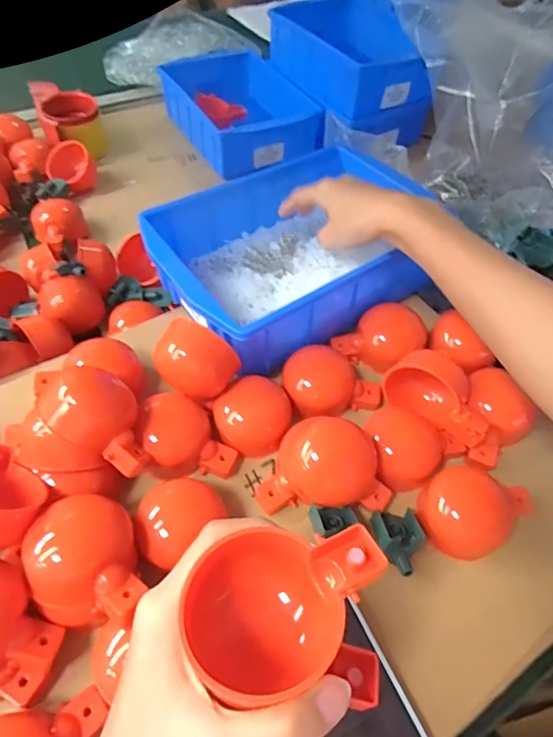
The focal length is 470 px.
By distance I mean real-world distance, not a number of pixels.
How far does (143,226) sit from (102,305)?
0.135 metres

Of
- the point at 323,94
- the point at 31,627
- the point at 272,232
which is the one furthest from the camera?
the point at 323,94

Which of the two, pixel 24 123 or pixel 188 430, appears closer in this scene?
pixel 188 430

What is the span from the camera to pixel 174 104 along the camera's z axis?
746mm

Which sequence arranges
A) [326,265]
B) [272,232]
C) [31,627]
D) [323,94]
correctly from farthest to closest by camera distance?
[323,94]
[272,232]
[326,265]
[31,627]

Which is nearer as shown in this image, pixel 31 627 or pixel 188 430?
pixel 31 627

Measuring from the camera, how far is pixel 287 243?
1.539 feet

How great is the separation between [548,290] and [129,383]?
11.95 inches

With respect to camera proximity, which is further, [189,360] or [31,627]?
[189,360]

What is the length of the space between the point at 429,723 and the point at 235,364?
25.6 centimetres

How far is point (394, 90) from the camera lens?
0.684 m

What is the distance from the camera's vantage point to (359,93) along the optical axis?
2.110 ft

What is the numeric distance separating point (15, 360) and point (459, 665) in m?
0.430

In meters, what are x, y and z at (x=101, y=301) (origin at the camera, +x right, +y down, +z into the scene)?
(-0.190, -0.072, 0.506)

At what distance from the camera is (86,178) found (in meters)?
0.650

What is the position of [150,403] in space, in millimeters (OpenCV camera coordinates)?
(-96, 27, 356)

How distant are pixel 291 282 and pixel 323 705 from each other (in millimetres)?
332

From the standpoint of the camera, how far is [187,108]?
0.710 metres

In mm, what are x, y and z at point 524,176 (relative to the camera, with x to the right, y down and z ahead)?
(342, -264, 642)

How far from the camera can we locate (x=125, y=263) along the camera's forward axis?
21.40 inches

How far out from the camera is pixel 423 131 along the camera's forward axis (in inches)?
30.21

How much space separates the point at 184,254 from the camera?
0.468 m

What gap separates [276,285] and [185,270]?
3.79 inches
